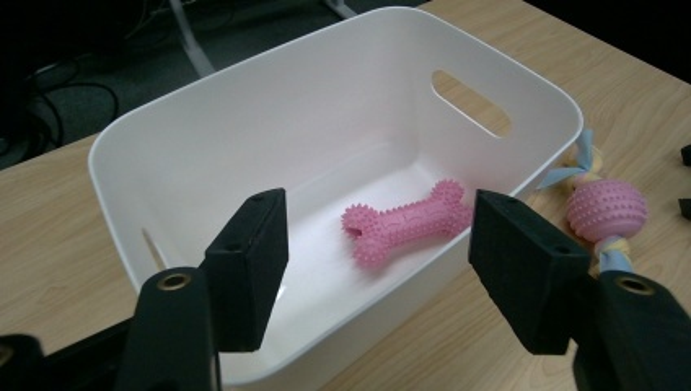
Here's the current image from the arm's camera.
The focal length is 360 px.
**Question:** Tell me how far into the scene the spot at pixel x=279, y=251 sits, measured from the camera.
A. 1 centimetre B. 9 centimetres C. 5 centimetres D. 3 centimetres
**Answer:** B

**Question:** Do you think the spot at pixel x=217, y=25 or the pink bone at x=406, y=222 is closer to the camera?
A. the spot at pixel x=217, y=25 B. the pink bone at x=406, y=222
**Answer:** B

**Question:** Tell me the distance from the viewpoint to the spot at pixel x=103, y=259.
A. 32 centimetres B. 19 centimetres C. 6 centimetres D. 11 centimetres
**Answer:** A

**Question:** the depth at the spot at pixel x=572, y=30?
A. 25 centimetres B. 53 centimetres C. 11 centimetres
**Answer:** B

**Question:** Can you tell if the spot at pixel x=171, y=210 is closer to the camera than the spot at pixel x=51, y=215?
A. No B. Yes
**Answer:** B

